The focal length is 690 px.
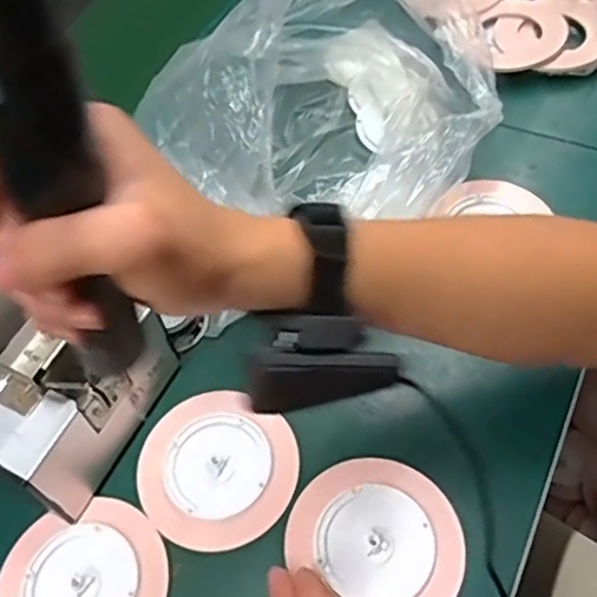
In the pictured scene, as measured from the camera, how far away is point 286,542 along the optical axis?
0.41 metres

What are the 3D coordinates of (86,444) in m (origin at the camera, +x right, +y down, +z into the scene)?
(-0.139, 0.095, 0.452)

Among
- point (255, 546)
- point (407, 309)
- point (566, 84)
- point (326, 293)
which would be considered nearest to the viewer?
point (326, 293)

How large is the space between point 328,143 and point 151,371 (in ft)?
0.86

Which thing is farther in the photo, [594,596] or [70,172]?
[594,596]

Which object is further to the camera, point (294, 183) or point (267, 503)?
point (294, 183)

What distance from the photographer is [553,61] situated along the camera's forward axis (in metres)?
0.60

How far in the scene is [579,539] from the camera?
59.2 cm

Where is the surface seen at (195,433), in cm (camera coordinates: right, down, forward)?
(-6.8, 8.8, 45.4)

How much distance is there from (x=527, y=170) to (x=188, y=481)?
36.0 cm

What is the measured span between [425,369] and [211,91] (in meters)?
0.23

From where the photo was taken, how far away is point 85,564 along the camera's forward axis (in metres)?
0.42

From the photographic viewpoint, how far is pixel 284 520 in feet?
1.38

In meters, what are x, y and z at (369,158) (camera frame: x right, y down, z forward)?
(0.060, -0.118, 0.576)

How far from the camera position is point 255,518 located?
0.42m

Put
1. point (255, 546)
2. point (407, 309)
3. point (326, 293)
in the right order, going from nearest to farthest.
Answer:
point (326, 293) < point (407, 309) < point (255, 546)

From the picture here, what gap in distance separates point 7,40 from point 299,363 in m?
0.17

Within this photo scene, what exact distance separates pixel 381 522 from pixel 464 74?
1.084 ft

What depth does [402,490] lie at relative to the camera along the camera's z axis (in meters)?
0.42

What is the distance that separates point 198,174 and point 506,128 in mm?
287

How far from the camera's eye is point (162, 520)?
0.43m

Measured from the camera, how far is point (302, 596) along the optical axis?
1.204ft

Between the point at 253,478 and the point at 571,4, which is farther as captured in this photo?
the point at 571,4
